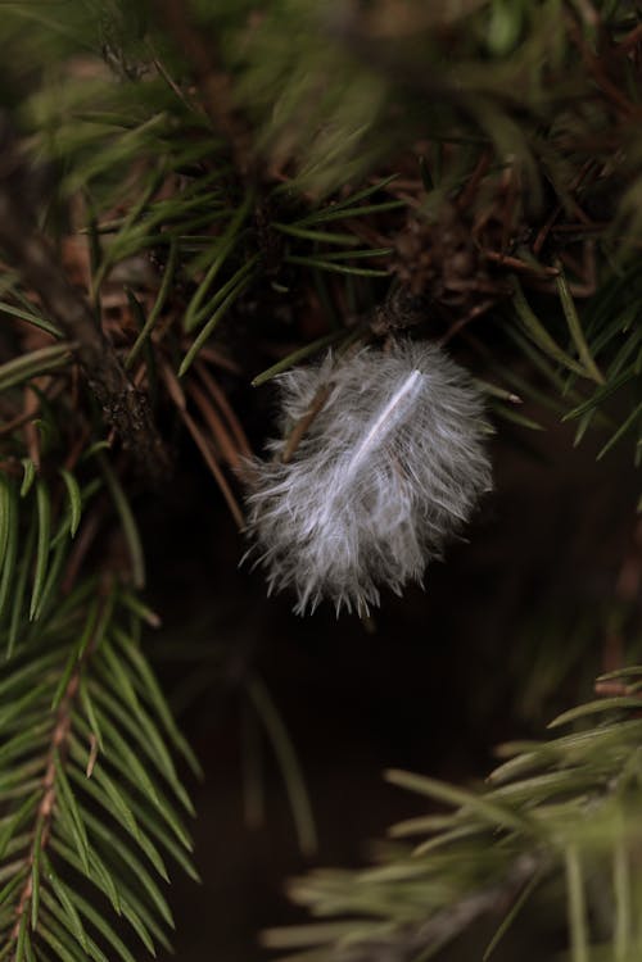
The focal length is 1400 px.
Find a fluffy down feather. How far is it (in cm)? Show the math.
Pixel: (369, 473)
Opposite edges: (294, 609), (443, 353)
Apparent size = √((443 - 294)² + (609 - 353)²) = 296 px
Actual size ≈ 4.0 cm
Distance = focal length · actual size / apparent size = 1400 · 4.0 / 296 = 18.9 cm
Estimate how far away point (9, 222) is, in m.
0.155
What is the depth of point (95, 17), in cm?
16.8
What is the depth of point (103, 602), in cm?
20.9
